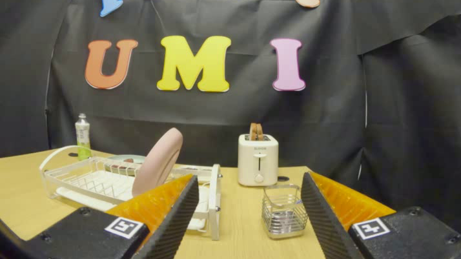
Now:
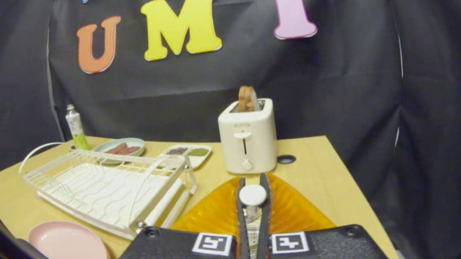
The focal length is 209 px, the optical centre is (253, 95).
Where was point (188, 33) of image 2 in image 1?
[202, 73]
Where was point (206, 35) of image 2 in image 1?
[217, 78]
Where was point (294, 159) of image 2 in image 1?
[288, 179]
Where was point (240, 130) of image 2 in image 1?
[258, 152]
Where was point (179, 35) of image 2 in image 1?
[193, 73]
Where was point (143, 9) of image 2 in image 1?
[163, 41]
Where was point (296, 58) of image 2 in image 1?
[286, 106]
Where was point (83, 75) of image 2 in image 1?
[88, 88]
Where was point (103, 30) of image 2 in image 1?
[118, 50]
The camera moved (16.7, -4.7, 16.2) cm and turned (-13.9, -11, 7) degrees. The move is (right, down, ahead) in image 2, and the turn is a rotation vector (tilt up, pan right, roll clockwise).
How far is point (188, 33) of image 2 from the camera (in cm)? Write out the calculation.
In image 1: (202, 73)
Lens distortion: too large to triangulate
Depth ≈ 74.6 cm
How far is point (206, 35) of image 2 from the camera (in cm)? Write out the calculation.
In image 1: (217, 78)
Lens distortion: too large to triangulate
Depth ≈ 74.4 cm
